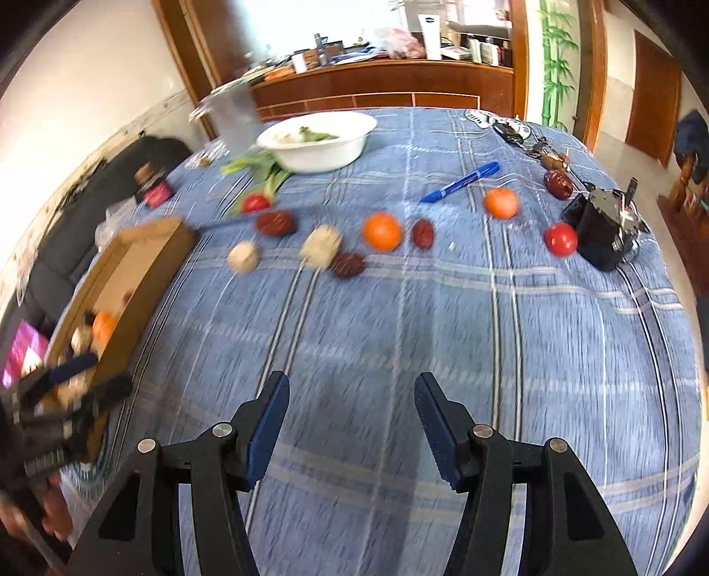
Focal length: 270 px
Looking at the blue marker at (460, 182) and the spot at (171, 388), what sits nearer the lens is the spot at (171, 388).
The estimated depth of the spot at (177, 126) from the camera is one thousand eighty-nine millimetres.
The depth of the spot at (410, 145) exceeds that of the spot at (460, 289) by one hundred thirty-five millimetres.
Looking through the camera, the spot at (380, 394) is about one hundred fifty-seven millimetres away.
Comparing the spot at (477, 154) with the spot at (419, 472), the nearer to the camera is the spot at (419, 472).
